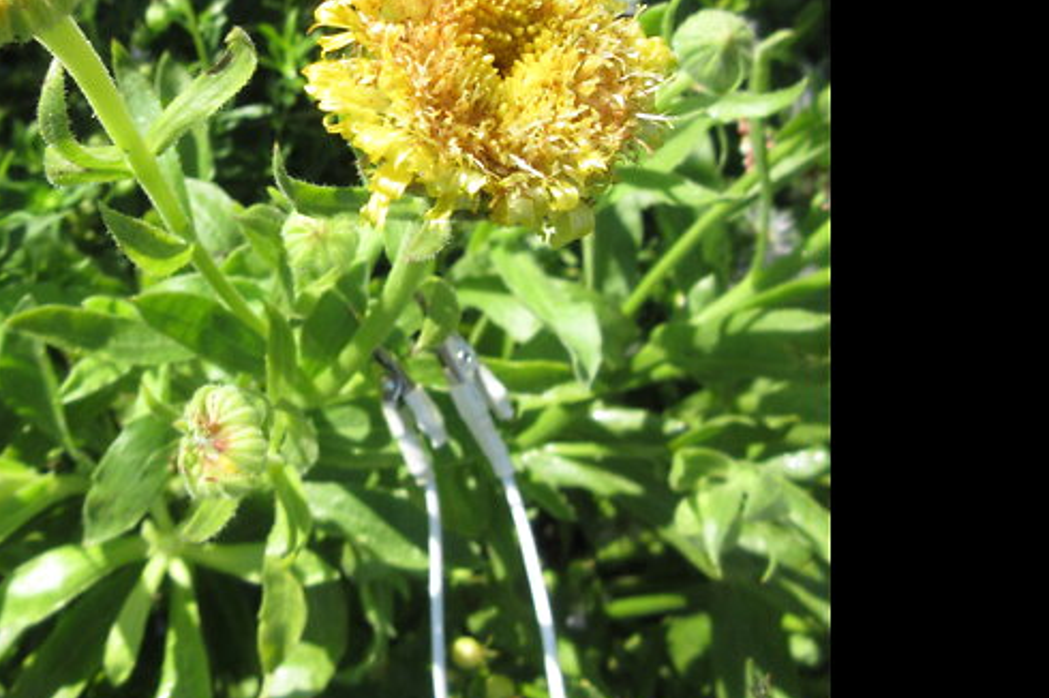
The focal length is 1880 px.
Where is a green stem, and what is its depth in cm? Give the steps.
Pixel: (138, 153)
Endpoints: (54, 24), (255, 330)
Size in pixels = √((255 - 54)² + (330 - 24)²) = 366 px
Actual size ≈ 5.5 cm
Distance from the camera = focal length × actual size / size in pixels = 1880 × 5.5 / 366 = 28.3 cm
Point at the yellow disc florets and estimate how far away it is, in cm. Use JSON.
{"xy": [484, 67], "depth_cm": 27.0}
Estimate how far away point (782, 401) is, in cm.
38.5
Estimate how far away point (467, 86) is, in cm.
26.8
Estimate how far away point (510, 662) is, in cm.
39.5
